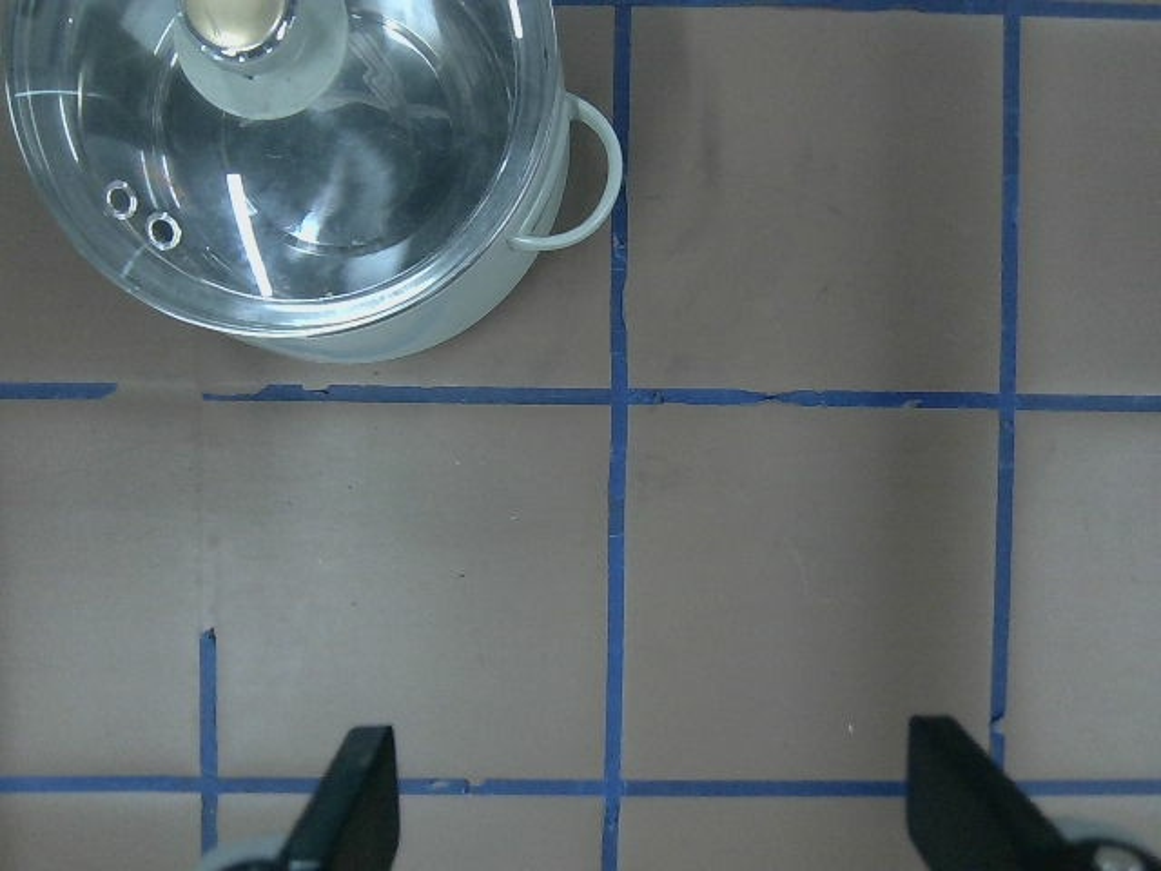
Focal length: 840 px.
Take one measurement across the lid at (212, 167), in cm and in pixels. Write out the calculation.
Real size ≈ 22.1 cm
Endpoints: (29, 167), (536, 167)
Size in the image = 536 − 29 = 507 px
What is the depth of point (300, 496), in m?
0.509
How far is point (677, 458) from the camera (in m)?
0.511
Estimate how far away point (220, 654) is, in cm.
51.1
